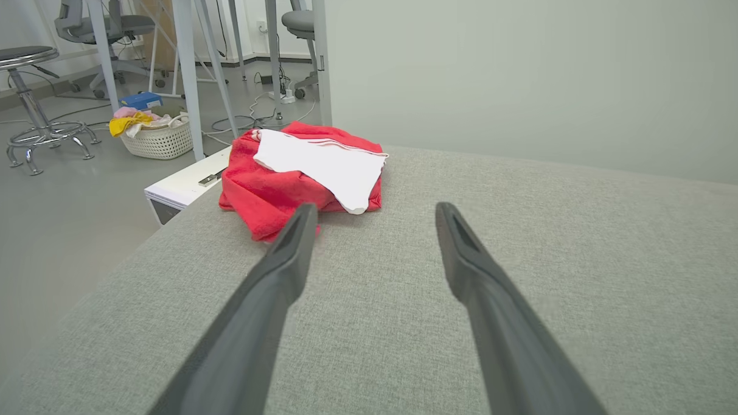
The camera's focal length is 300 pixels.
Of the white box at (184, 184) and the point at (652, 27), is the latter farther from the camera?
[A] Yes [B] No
[B]
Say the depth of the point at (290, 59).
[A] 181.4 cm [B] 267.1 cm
[B]
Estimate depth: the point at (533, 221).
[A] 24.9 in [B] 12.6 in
[B]
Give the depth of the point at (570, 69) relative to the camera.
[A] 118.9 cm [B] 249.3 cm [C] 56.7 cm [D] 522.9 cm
[C]
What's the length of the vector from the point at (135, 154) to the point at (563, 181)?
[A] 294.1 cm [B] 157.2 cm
[B]
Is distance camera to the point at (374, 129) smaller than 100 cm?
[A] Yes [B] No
[A]
